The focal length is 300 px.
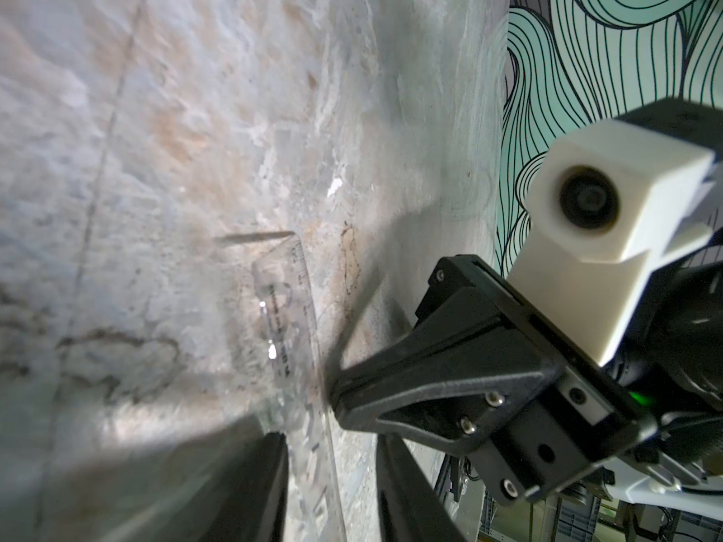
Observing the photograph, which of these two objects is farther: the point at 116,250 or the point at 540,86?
the point at 540,86

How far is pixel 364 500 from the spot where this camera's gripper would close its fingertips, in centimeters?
9.6

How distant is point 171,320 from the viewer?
0.063 meters

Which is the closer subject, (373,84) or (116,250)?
(116,250)

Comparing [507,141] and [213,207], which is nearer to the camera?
[213,207]

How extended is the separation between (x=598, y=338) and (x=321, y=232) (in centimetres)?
12.7

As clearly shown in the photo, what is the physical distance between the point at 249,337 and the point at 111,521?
0.044 meters

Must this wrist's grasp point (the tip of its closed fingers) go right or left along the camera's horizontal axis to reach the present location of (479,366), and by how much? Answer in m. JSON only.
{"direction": "right", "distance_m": 0.057}

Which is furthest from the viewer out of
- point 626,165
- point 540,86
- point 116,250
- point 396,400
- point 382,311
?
point 540,86

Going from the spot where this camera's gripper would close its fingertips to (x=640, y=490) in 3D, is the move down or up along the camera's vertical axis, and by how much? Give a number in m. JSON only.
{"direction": "down", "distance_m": 0.146}

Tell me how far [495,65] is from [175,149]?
17.82 inches

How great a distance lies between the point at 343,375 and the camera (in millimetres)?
128

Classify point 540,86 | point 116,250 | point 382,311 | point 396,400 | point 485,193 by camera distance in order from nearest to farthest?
1. point 116,250
2. point 396,400
3. point 382,311
4. point 485,193
5. point 540,86

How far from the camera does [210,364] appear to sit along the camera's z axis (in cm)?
7.2

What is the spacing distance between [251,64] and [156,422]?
0.276 feet

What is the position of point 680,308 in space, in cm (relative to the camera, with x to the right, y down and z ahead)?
(15.4, 1.7, 16.4)

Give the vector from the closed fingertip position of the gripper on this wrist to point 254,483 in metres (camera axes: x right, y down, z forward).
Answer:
(-0.016, -0.005, -0.024)

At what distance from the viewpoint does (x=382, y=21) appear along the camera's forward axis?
0.137 metres

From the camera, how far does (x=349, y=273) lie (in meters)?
0.129

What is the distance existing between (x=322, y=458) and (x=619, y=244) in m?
0.129

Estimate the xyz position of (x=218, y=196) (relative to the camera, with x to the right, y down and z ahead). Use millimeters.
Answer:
(-35, -17, 71)

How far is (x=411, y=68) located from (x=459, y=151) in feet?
0.407

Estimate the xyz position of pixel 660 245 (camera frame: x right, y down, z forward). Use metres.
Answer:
(0.099, -0.008, 0.113)

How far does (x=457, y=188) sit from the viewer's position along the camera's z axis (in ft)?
0.943

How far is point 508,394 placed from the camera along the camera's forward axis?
135 millimetres

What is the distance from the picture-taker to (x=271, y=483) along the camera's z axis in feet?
0.234

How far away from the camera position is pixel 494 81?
0.409 m
